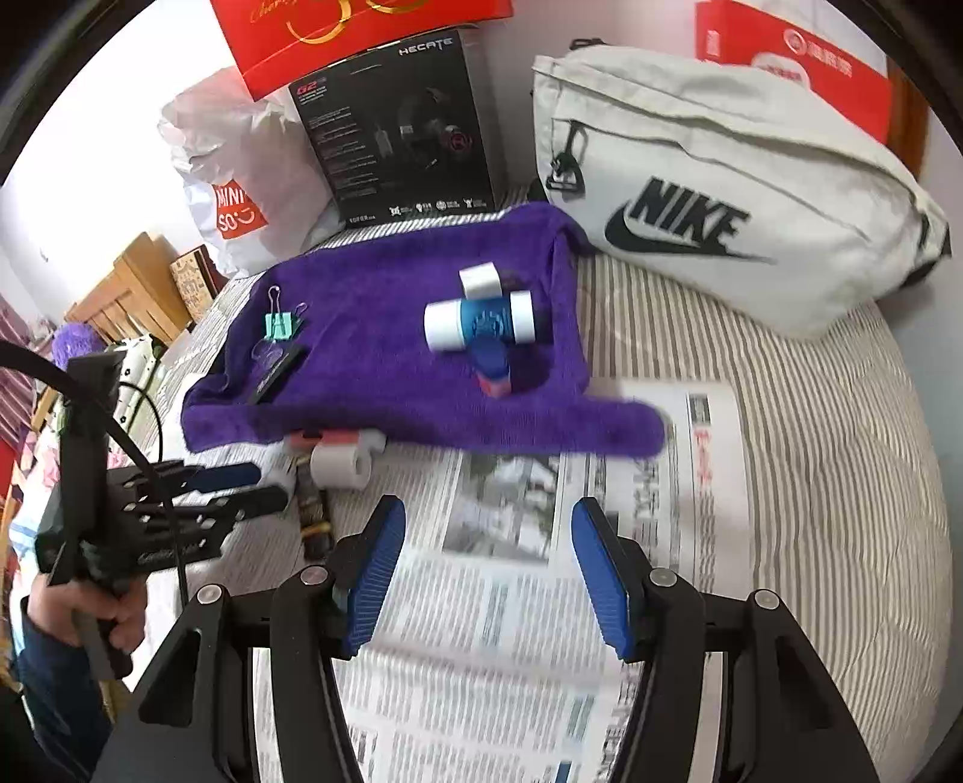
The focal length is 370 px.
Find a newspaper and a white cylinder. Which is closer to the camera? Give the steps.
Newspaper: at (486, 675), depth ≈ 15.2 cm
White cylinder: at (336, 466), depth ≈ 21.1 cm
Depths: 15.2 < 21.1
Closer: newspaper
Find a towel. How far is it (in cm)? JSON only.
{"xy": [366, 371], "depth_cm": 28.0}
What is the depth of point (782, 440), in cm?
19.1
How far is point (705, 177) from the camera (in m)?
0.195
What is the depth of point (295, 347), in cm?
30.1
